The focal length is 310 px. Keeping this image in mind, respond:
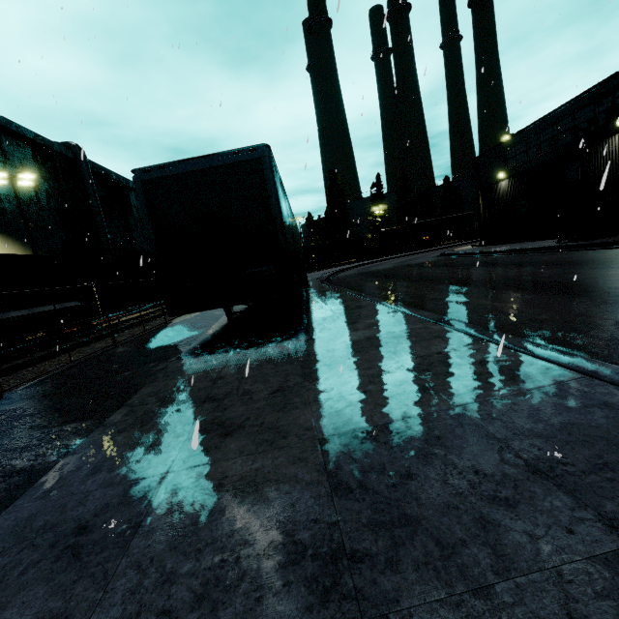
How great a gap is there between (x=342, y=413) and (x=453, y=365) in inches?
60.2

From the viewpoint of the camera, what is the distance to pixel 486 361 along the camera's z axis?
352cm

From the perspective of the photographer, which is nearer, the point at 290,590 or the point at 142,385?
the point at 290,590

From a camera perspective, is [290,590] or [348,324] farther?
[348,324]

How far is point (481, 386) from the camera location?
298 cm

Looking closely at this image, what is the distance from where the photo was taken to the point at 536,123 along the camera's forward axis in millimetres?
20688

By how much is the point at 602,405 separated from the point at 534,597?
178 centimetres

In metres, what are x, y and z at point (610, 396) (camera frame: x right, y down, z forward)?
(2.38, 0.68, 2.45)

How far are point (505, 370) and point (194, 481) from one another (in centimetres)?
309

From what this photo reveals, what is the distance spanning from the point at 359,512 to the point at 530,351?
2.89 m

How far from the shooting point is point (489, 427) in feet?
7.68

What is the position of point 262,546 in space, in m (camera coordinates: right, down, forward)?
(-0.25, 1.29, 1.68)

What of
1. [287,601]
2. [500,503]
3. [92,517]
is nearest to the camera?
[287,601]

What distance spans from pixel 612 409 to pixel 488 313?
14.8 ft

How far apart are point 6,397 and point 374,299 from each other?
906 centimetres

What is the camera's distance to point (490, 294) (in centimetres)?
837

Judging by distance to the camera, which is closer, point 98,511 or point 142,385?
point 98,511

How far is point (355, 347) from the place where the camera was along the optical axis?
495cm

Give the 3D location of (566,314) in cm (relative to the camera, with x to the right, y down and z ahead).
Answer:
(456, 9, 549)

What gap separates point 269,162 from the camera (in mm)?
5809

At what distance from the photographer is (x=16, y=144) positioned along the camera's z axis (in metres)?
24.2

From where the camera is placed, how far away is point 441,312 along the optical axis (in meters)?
7.34

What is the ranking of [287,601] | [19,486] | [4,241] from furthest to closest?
[4,241] → [19,486] → [287,601]
